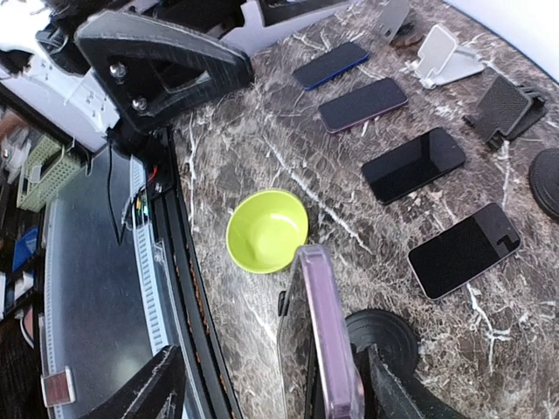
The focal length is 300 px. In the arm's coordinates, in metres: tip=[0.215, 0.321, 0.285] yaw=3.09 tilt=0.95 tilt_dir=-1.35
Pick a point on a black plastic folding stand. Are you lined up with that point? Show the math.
Black plastic folding stand: pixel (373, 331)
Going straight down, the gripper lands at: (355, 348)
Gap right in the image ~ 0.024 m
Gap up in the image ~ 0.018 m
Image right, in the arm's axes = (cos(yaw), sin(yaw)) = (cos(3.09), sin(3.09)) = (-0.999, 0.052)
Image up, in the arm's axes = (-sin(yaw), cos(yaw)) = (-0.052, -0.999)
Move = gap right * image right + gap up * image up = 0.024 * (-0.999, 0.052) + 0.018 * (-0.052, -0.999) = (-0.025, -0.017) m
Target = tip + move = (0.215, 0.321) + (-0.025, -0.017) = (0.190, 0.304) m
Length of the move = sqrt((-0.025)**2 + (-0.017)**2) = 0.030 m
Lined up (within 0.02 m)? 0.030 >= 0.02, so no
